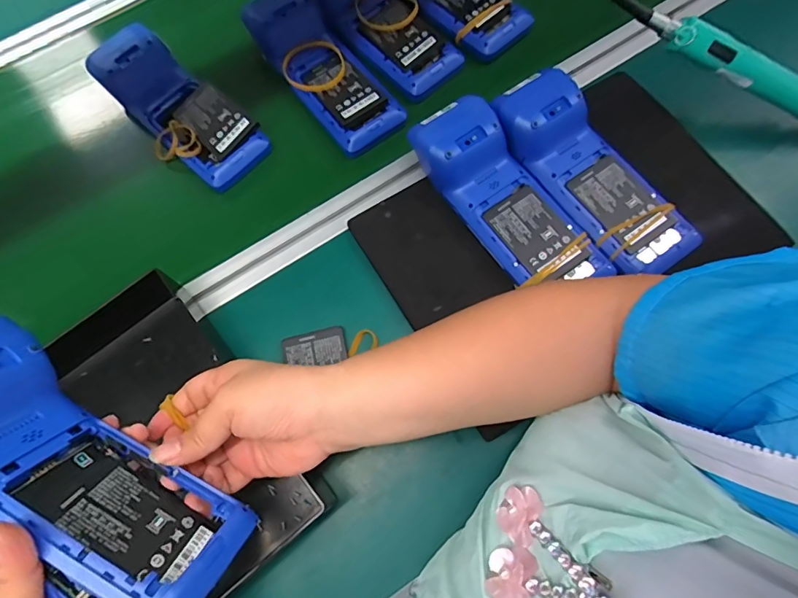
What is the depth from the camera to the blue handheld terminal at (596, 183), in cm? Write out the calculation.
Edge pixels: (517, 84), (669, 268)
Physical size across the view ≈ 22.2 cm
Size in the image = √((669 − 517)² + (268 − 84)²) = 239 px
Focal length ≈ 460 px
Depth = focal length × physical size / size in the image = 460 × 22.2 / 239 = 42.7 cm
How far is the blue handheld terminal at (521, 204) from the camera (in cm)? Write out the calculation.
Edge pixels: (443, 107), (576, 279)
Physical size across the view ≈ 20.3 cm
Size in the image = √((576 − 443)² + (279 − 107)²) = 217 px
Depth = focal length × physical size / size in the image = 460 × 20.3 / 217 = 43.0 cm
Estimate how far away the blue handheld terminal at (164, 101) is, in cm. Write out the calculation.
Edge pixels: (101, 44), (249, 171)
Physical size across the view ≈ 21.5 cm
Size in the image = √((249 − 101)² + (171 − 44)²) = 195 px
Depth = focal length × physical size / size in the image = 460 × 21.5 / 195 = 50.7 cm
